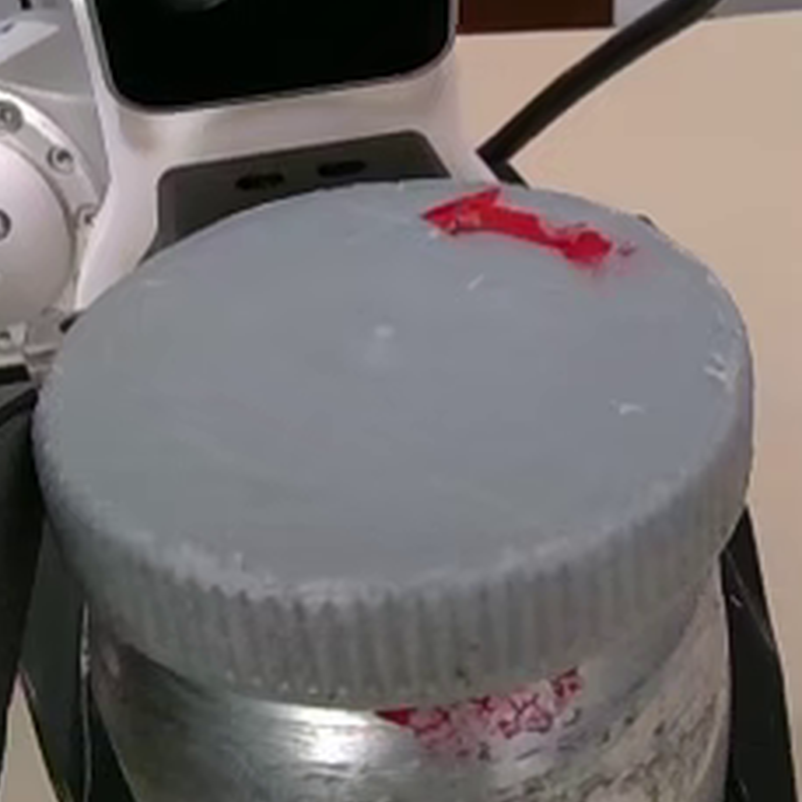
need width of the grey lid at pixel (x=372, y=460)
Tell me briefly. 0.044 metres or so.
Does the grey lid at pixel (x=372, y=460) or the red strip at pixel (x=474, y=215) sit farther from the camera? Answer in a sentence. The red strip lies farther out.
